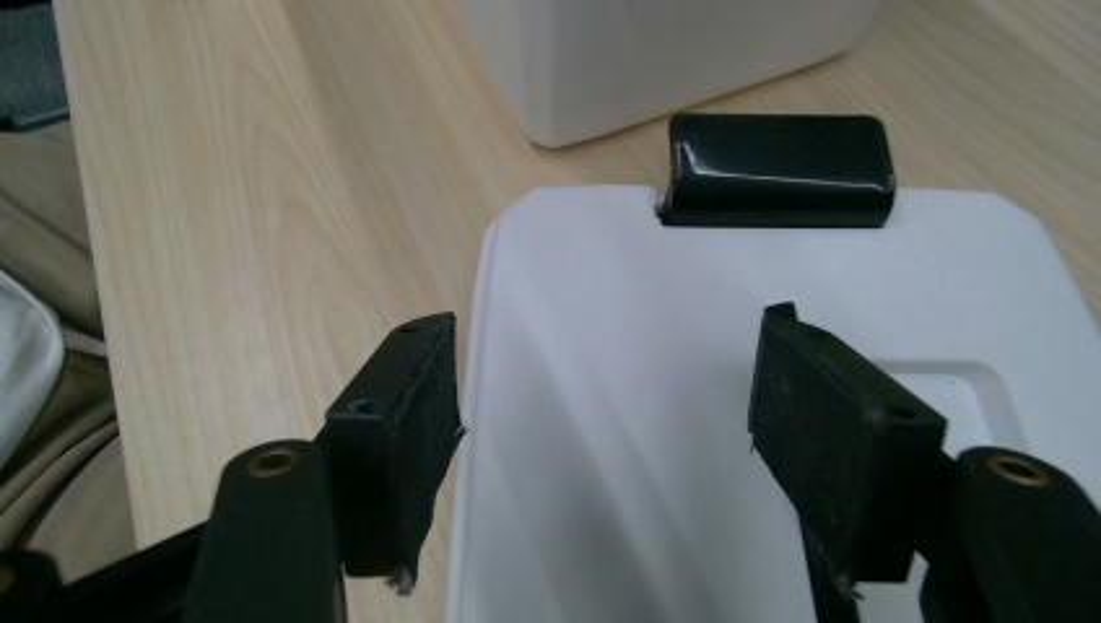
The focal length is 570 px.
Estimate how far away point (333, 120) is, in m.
0.235
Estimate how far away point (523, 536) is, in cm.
13.6
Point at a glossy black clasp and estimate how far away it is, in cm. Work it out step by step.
Position in the image: (777, 170)
Opposite edges: (671, 171), (891, 171)
Size in pixels = 891 - 671 = 220 px
Physical size ≈ 6.5 cm
Distance = focal length * physical size / size in pixels = 570 * 6.5 / 220 = 16.8 cm
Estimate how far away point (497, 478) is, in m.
0.143
